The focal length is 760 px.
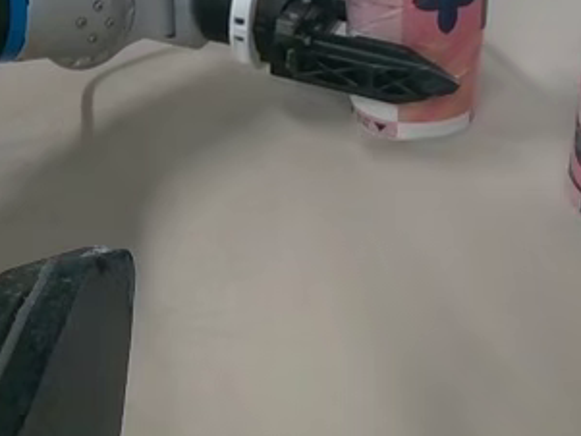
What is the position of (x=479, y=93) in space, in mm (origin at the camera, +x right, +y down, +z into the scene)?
(100, -66, 395)

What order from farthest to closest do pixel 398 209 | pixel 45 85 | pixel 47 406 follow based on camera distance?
1. pixel 45 85
2. pixel 398 209
3. pixel 47 406

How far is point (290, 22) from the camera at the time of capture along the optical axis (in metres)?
0.35

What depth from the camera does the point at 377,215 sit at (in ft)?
1.06

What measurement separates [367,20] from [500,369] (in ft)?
0.57

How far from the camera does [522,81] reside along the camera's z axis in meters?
0.40

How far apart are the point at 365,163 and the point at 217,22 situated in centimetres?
10.8

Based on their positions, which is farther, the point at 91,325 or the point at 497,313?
the point at 497,313

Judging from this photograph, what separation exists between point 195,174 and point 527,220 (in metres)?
0.15

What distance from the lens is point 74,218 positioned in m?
0.34

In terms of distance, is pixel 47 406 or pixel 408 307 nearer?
pixel 47 406

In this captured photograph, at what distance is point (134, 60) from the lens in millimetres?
457

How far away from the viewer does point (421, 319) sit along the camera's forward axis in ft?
0.89

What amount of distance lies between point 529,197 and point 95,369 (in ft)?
0.89

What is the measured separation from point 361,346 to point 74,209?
0.15 m

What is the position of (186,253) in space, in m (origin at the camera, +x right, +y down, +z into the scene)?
(-0.042, 0.014, 0.312)

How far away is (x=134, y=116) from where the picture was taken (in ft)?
1.33

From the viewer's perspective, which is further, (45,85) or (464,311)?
(45,85)

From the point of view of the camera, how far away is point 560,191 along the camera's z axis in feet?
1.06

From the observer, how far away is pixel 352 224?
31.8 centimetres

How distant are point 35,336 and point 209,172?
0.955 ft

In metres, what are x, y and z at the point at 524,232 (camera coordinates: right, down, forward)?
(0.094, 0.006, 0.304)

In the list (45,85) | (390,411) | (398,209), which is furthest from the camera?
(45,85)
